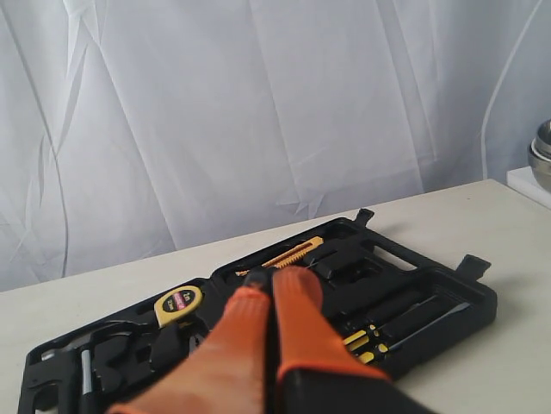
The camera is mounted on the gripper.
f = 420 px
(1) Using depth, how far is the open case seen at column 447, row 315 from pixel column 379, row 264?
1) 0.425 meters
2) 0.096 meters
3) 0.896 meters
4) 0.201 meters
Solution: 2
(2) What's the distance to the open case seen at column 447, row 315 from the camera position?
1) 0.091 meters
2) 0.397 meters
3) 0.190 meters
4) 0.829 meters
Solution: 2
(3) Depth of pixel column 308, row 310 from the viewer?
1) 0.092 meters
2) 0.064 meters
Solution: 1
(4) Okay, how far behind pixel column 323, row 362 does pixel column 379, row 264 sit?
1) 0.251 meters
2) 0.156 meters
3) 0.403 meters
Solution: 3
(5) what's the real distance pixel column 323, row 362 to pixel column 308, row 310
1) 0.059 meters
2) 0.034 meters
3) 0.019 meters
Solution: 3
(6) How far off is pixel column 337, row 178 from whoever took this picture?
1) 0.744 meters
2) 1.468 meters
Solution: 1
